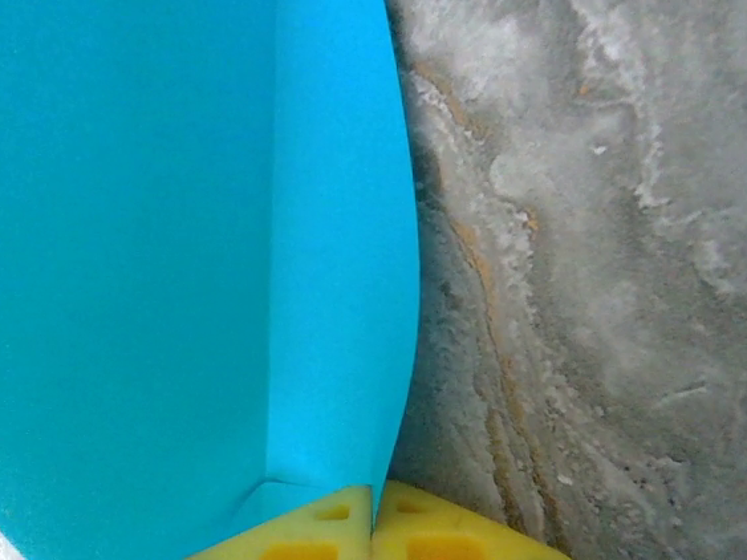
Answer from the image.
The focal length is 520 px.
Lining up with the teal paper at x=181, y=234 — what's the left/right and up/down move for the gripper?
Needs 1.2 inches left and 1.9 inches up to point at the teal paper.
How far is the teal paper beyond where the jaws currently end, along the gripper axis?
Around 0.4 inches to go.
